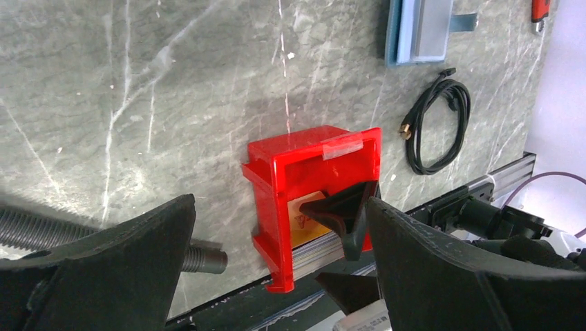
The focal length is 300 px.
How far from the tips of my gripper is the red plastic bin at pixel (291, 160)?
98 mm
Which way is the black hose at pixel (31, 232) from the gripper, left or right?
left
